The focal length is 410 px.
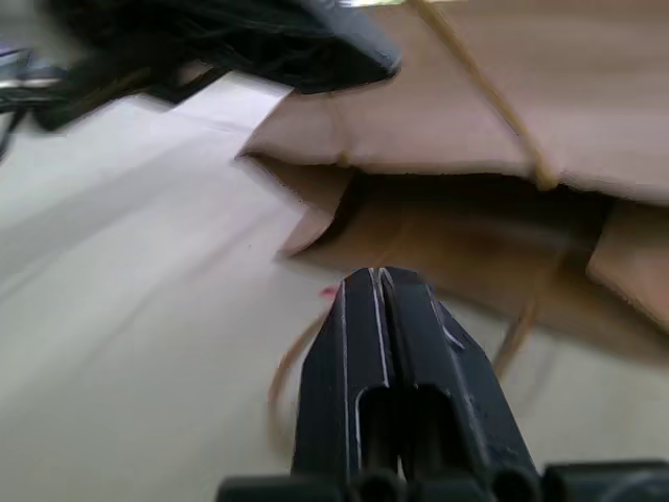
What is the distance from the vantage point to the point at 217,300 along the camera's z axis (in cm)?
21.1

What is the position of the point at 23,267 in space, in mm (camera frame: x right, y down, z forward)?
(-188, 9, 253)

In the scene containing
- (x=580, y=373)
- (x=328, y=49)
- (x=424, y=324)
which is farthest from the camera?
(x=580, y=373)

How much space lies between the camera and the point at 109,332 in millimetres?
203

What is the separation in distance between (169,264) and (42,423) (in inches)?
3.80

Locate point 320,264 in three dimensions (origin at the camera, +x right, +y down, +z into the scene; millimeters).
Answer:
(-5, 7, 220)

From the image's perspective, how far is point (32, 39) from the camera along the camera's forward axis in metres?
0.144

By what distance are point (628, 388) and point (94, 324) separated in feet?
0.770

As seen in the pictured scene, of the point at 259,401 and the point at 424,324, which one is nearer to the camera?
the point at 424,324

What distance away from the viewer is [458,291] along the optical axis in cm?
18.8

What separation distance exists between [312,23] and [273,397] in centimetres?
13.1

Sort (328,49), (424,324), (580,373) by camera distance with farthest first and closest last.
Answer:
(580,373) → (328,49) → (424,324)

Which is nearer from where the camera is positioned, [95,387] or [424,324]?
[424,324]

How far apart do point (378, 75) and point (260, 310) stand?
126 mm

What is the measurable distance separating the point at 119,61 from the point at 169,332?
0.395ft

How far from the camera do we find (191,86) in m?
0.152

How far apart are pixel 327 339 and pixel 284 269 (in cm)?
15.3

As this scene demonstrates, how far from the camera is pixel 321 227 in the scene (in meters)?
0.237

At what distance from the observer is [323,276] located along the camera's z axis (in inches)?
8.40

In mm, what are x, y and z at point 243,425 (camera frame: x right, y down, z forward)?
(-32, 65, 155)

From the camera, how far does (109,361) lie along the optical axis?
18.9cm

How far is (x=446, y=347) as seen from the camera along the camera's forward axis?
0.065 meters

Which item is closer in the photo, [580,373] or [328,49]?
[328,49]
